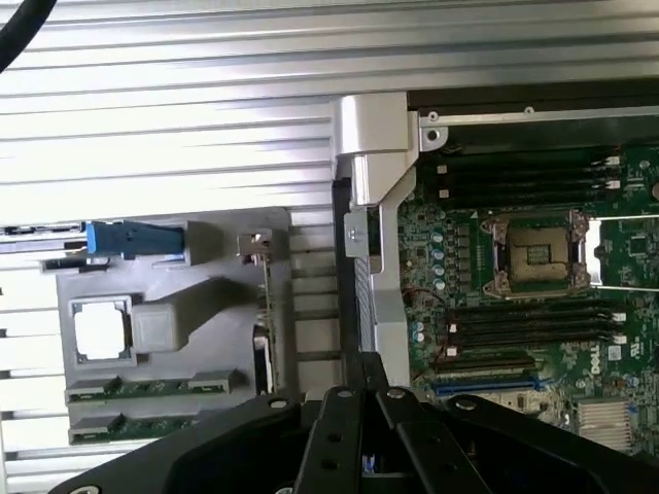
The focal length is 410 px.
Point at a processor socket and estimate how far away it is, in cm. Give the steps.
Pixel: (539, 247)
Opposite edges: (492, 256), (584, 253)
Apparent span = √((584 − 492)² + (256 − 253)²) = 92 px
Actual span ≈ 8.2 cm
Depth = focal length × actual span ÷ apparent span = 410 × 8.2 ÷ 92 = 36.5 cm
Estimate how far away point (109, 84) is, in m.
0.37
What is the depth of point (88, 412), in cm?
36.8
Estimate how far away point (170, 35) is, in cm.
36.8
